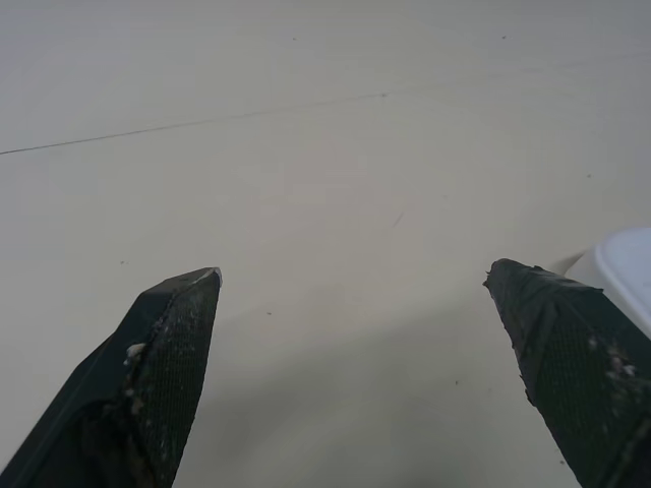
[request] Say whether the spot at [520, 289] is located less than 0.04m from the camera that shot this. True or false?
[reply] False.
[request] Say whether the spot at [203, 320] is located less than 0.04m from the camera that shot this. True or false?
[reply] False.
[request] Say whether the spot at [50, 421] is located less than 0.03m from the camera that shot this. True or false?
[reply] False.
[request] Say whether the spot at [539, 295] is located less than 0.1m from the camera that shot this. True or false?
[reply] True.
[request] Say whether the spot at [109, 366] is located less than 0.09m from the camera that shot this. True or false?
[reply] True.
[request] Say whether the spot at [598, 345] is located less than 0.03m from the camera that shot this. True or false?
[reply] False.
